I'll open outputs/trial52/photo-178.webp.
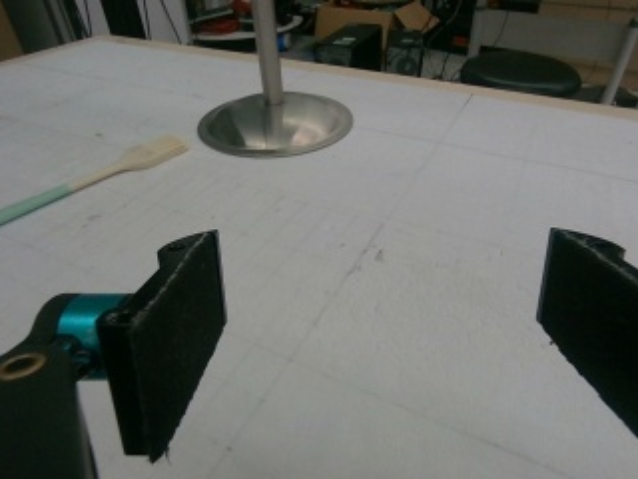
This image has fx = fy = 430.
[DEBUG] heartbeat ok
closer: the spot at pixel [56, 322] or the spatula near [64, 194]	the spot at pixel [56, 322]
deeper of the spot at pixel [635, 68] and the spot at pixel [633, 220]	the spot at pixel [635, 68]
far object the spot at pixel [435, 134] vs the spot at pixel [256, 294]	the spot at pixel [435, 134]
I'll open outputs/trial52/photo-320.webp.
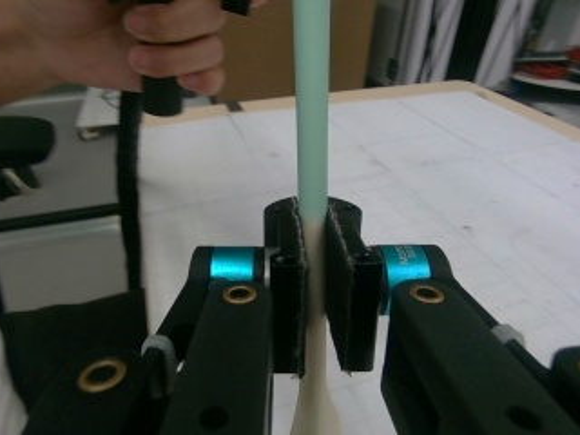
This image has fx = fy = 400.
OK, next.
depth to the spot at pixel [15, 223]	50 in
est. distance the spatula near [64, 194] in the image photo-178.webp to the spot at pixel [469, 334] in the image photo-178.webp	12 in
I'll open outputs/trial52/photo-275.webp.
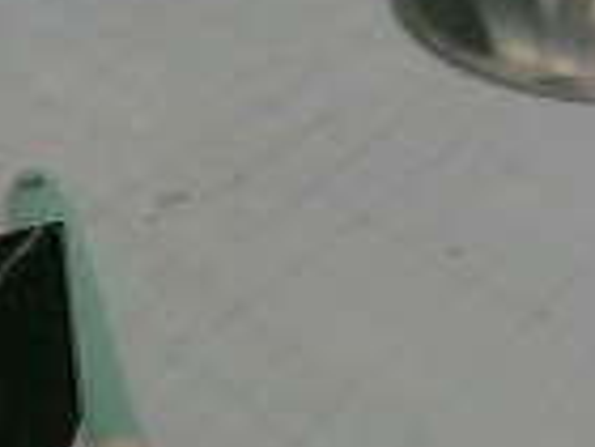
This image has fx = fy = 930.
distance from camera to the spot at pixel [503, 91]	12 in
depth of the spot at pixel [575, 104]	12 in
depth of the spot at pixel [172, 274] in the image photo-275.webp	10 in
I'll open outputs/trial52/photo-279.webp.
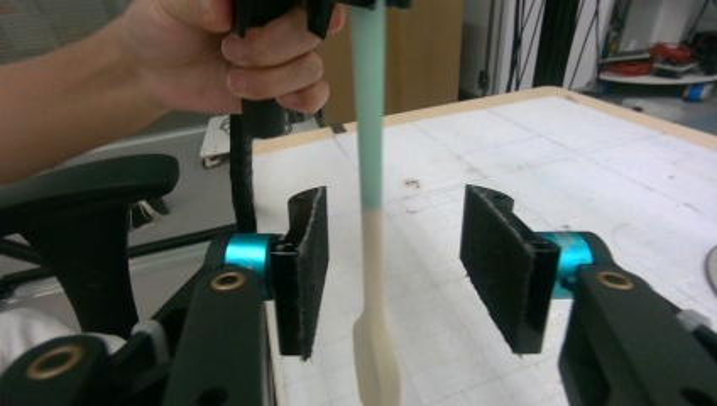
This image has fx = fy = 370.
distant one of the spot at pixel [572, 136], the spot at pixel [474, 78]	the spot at pixel [474, 78]
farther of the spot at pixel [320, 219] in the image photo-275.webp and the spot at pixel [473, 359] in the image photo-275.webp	the spot at pixel [320, 219] in the image photo-275.webp
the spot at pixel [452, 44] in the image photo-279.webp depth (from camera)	75 in
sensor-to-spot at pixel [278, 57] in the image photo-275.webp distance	13 in
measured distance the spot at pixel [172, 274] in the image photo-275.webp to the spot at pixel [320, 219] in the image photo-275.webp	2 in
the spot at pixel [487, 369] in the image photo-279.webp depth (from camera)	8 in
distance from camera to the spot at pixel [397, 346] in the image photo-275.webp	9 in
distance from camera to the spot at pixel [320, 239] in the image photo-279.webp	4 in
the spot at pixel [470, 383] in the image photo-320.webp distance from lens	2 in
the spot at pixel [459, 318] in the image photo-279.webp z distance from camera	10 in
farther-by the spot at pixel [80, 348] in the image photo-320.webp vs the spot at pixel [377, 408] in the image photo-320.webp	4 in
